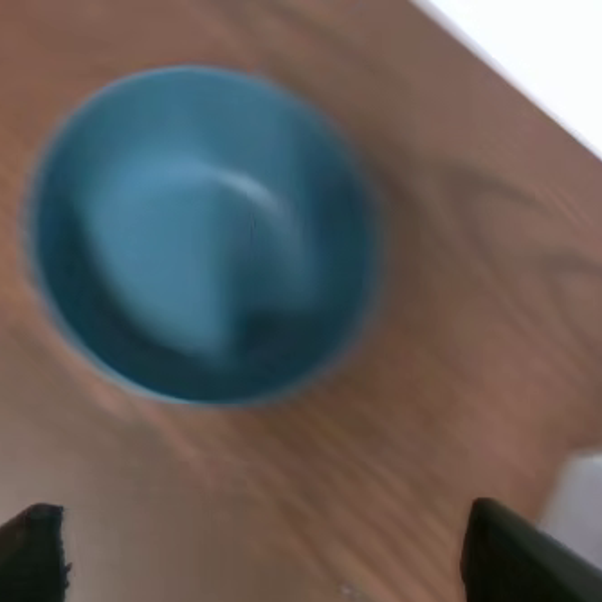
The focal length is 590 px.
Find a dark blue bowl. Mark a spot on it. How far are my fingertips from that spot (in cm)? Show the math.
Where the fingertips would meet: pixel (245, 532), depth ≈ 9.5 cm
Dark blue bowl: pixel (200, 228), depth ≈ 34.3 cm
Forward = object depth − fingertip depth = 34.3 − 9.5 = 24.8 cm
Right of the fingertips ≈ -2.9 cm
Down from the fingertips ≈ -9.1 cm
Total distance = √(forward² + right² + down²) = √(24.8² + (-2.9)² + (-9.1)²) = 26.6 cm
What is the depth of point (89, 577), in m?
0.29
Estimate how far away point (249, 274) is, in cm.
34.3
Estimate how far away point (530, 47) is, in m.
0.39
